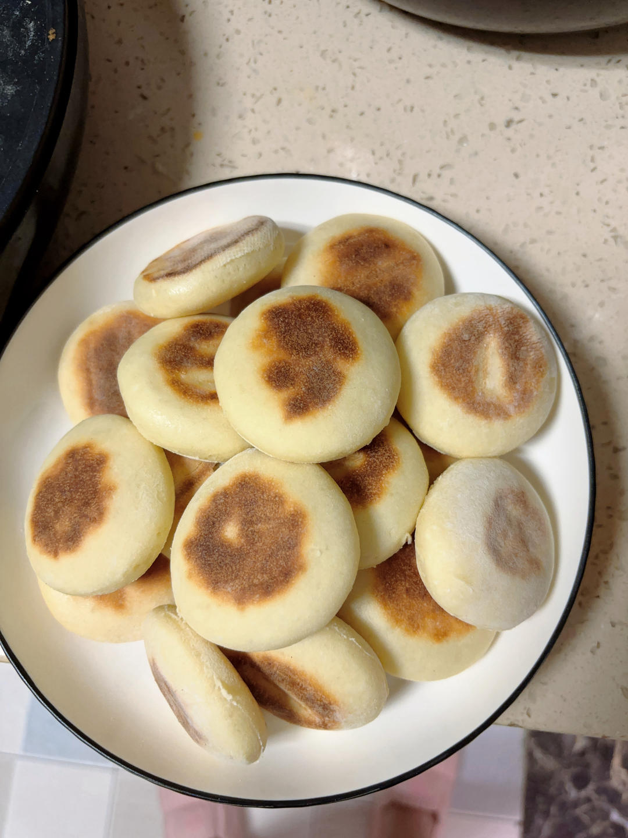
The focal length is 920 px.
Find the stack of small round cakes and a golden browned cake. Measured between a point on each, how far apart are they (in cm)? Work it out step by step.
Stack of small round cakes: pixel (297, 478), depth ≈ 33.2 cm
Golden browned cake: pixel (263, 553), depth ≈ 32.8 cm
Difference in the image plane ≈ 2.9 cm
Depth difference = 33.2 - 32.8 = 0.4 cm
Straight-line distance = √(difference in the image plane² + depth difference²) = √(2.9² + 0.4²) = 2.9 cm
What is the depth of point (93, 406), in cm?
37.5
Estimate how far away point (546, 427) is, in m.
0.37
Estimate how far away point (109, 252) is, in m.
0.38
